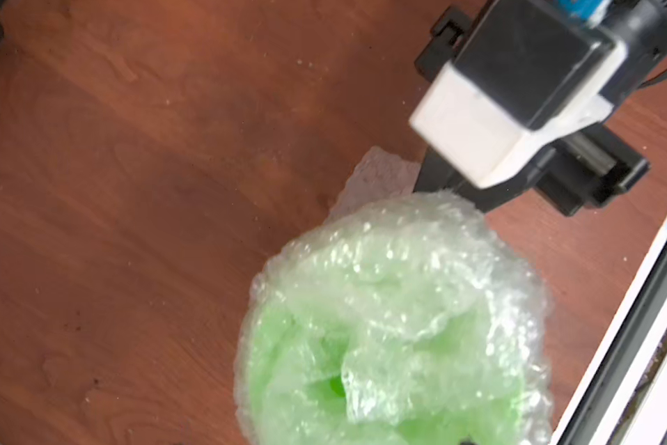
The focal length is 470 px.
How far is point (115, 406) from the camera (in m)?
0.298
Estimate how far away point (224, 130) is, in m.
0.320
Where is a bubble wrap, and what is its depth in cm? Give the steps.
Position in the image: (393, 329)
Edge pixels: (237, 377), (547, 371)
Apparent size = √((547 − 237)² + (377 − 371)²) = 310 px
Actual size ≈ 9.4 cm
Depth = focal length × actual size / apparent size = 470 × 9.4 / 310 = 14.3 cm
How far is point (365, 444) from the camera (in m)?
0.140
